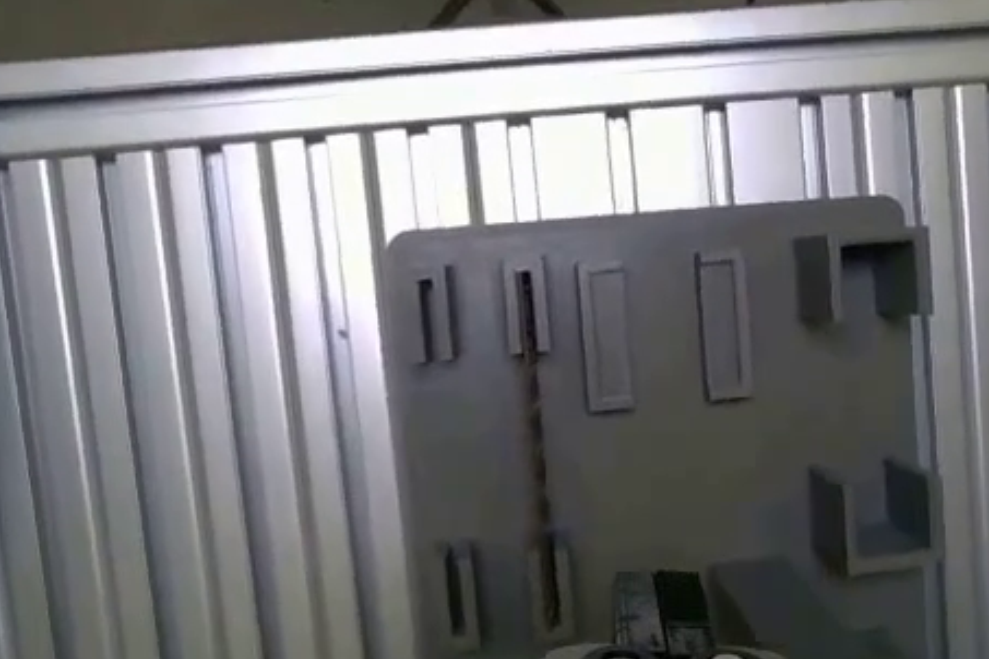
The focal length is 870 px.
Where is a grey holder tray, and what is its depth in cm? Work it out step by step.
Pixel: (723, 350)
Edges: (399, 455), (914, 430)
Size in pixels = √((914 − 399)² + (455 − 430)²) = 516 px
Actual size ≈ 20.8 cm
Depth = focal length × actual size ÷ size in pixels = 870 × 20.8 ÷ 516 = 35.1 cm
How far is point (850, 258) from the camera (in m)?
0.345
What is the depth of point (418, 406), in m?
0.335
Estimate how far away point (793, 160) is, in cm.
34.9
